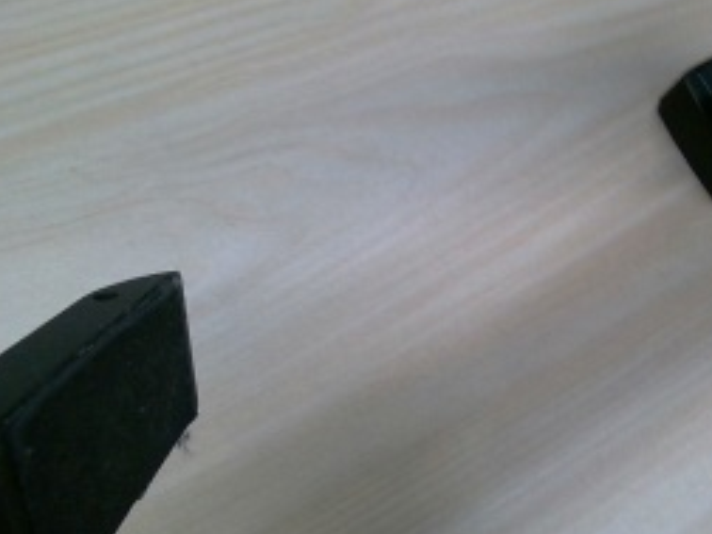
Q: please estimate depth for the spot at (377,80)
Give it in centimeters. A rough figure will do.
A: 20
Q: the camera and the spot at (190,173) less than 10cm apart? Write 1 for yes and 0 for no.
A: 0
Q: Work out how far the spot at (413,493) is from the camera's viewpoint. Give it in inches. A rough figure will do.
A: 6
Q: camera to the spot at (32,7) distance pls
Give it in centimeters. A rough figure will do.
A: 20
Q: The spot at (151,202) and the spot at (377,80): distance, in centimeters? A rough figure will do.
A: 8
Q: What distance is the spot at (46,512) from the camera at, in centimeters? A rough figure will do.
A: 7
